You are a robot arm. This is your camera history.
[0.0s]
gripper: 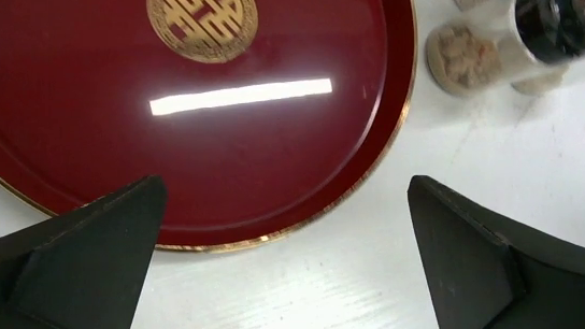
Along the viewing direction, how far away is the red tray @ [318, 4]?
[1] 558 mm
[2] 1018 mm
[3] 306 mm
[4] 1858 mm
[3] 306 mm
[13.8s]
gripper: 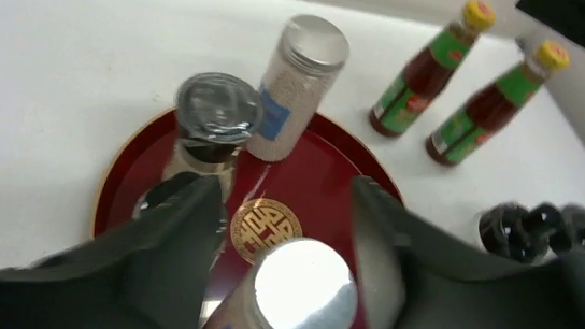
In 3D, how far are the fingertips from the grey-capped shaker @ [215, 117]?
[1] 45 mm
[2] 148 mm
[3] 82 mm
[2] 148 mm
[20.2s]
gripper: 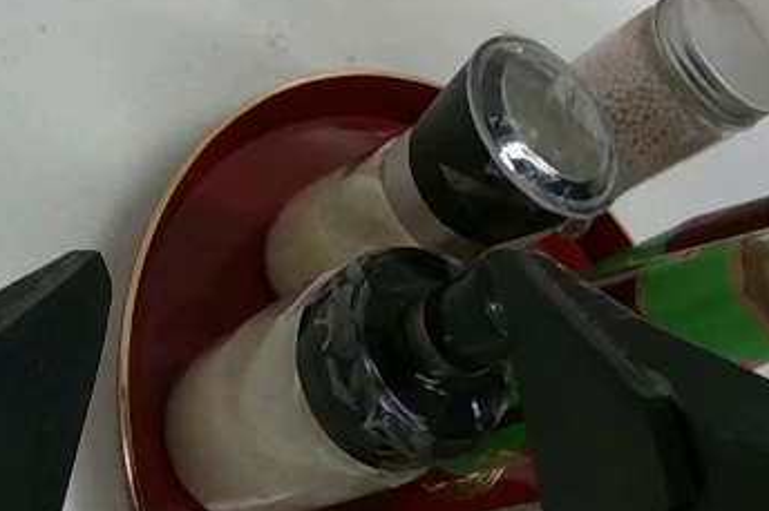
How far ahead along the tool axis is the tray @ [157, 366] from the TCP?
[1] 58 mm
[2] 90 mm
[1] 58 mm
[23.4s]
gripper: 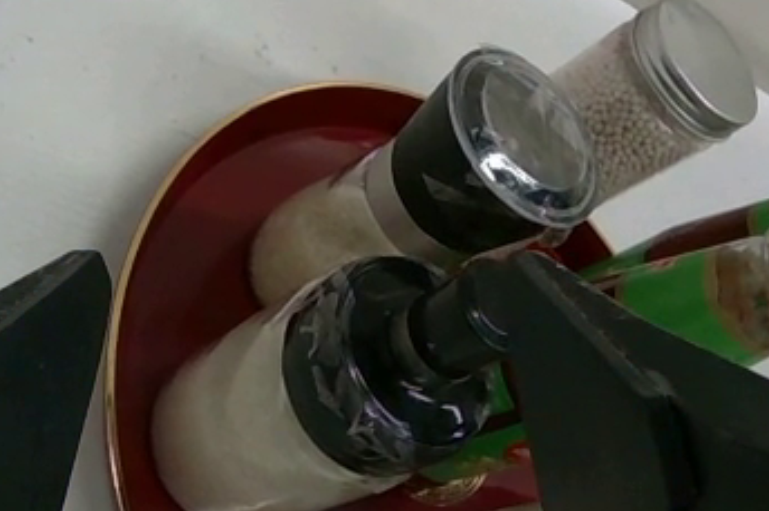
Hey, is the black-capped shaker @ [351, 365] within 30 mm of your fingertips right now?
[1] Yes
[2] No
[2] No
